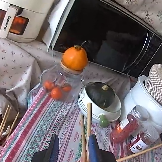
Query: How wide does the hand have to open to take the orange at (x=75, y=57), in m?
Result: 0.083
